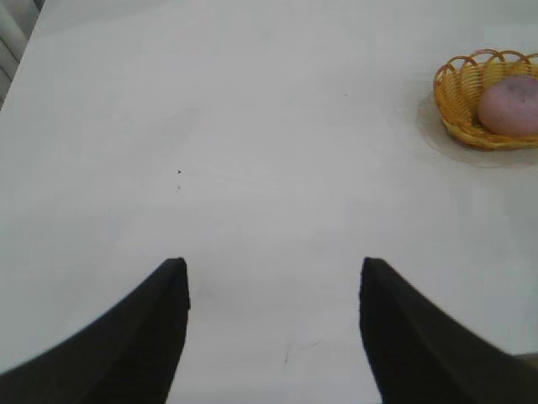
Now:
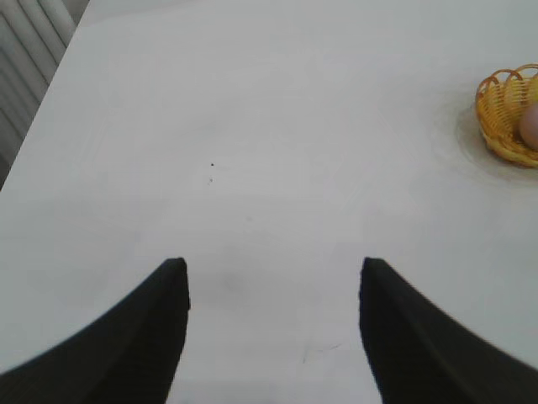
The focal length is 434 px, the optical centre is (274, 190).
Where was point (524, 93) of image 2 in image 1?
[479, 78]
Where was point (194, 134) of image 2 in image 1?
[159, 141]
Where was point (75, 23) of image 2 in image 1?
[26, 37]
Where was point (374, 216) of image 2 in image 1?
[345, 210]
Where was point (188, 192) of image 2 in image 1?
[157, 201]
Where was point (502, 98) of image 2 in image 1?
[459, 84]
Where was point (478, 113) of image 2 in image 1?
[437, 100]
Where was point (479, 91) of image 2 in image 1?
[437, 79]
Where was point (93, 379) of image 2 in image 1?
on the gripper
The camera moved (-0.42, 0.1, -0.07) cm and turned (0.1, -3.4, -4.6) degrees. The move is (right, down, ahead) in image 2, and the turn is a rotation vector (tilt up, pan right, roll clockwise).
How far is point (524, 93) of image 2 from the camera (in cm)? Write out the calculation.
In image 1: (479, 78)
Lens distortion: small
Corrected for the turn = (479, 78) rotated by (-0.1, 3.4, 4.6) degrees = (520, 94)
Disparity in x = 520 - 524 = -4 px, too small to triangulate
Depth by eye: about 44.3 cm
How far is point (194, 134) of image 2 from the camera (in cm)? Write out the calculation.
In image 1: (159, 141)
Lens distortion: small
Corrected for the turn = (159, 141) rotated by (-0.1, 3.4, 4.6) degrees = (190, 135)
Disparity in x = 190 - 194 = -4 px, too small to triangulate
Depth by eye: about 45.6 cm
